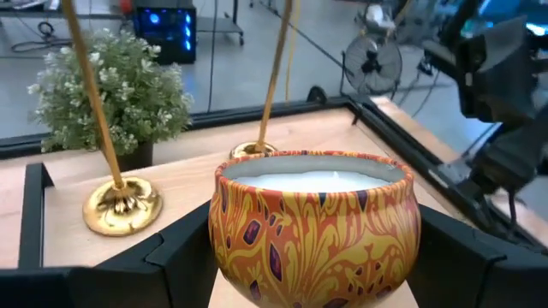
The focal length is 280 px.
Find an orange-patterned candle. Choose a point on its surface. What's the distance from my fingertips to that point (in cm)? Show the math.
Where the fingertips would meet: at (302, 205), depth ≈ 11.0 cm
Orange-patterned candle: at (314, 224), depth ≈ 6.2 cm
Ahead = object depth - fingertip depth = 6.2 - 11.0 = -4.8 cm
Right of the fingertips ≈ -0.2 cm
Down from the fingertips ≈ -0.4 cm
Total distance = √(ahead² + right² + down²) = √((-4.8)² + (-0.2)² + (-0.4)²) = 4.8 cm
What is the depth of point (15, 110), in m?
1.701
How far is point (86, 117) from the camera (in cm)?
32.8
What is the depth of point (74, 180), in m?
0.433
